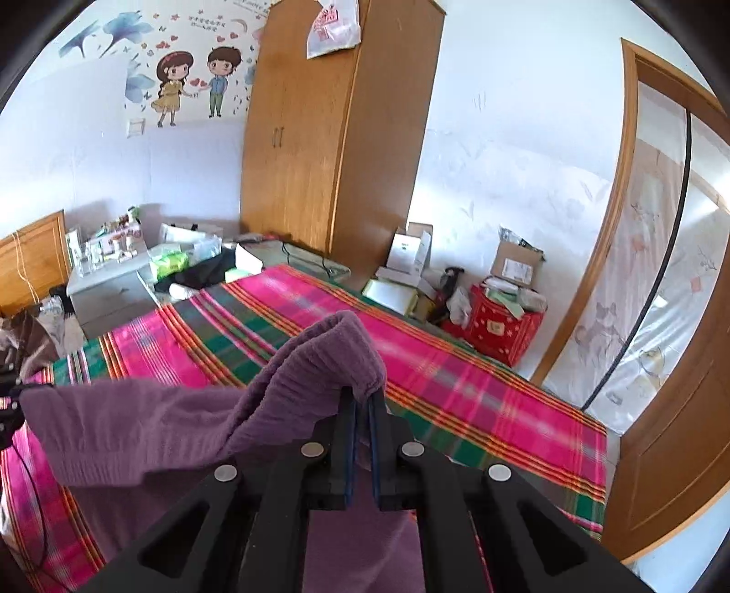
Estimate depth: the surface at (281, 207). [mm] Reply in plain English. The depth is 1215mm.
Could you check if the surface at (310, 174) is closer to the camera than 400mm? no
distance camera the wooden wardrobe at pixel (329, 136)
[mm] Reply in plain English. Roughly 899mm from the viewpoint.
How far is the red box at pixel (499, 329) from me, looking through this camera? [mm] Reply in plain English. Depth: 1028mm.
